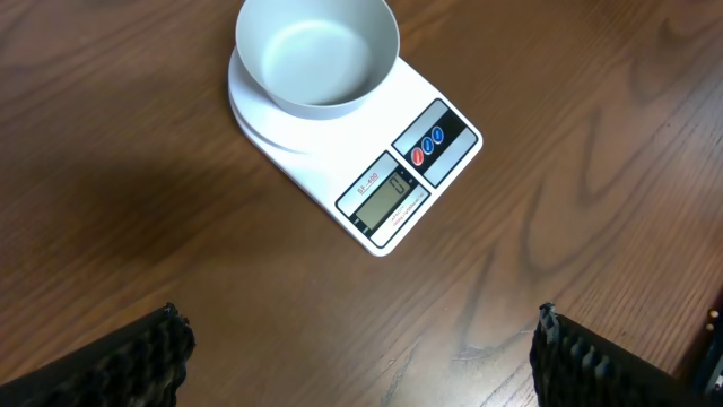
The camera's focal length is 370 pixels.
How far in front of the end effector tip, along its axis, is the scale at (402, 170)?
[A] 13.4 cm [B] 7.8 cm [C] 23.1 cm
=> [C]
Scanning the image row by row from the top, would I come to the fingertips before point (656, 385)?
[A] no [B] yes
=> [B]
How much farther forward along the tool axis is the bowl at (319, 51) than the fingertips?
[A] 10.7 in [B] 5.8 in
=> [A]
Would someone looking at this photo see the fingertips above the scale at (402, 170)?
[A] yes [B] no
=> [B]
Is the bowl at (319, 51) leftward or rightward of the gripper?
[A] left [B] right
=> [A]
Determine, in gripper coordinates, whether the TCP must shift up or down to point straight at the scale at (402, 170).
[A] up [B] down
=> [B]
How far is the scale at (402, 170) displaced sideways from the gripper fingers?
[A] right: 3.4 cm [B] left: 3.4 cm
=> [A]
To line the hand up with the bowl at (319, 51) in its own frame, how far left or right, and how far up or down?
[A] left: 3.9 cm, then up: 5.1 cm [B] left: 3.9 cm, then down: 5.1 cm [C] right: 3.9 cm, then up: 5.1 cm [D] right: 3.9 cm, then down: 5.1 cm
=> [A]
